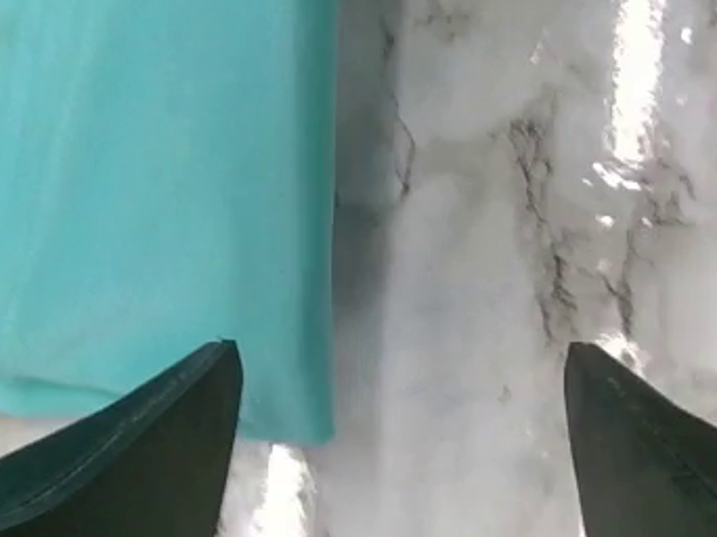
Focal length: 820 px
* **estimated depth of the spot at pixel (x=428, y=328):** 0.241 metres
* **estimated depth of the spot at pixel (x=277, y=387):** 0.201 metres
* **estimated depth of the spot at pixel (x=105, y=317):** 0.224 metres
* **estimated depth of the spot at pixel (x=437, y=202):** 0.241 metres
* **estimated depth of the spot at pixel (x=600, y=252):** 0.238 metres
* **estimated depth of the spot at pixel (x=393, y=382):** 0.241 metres
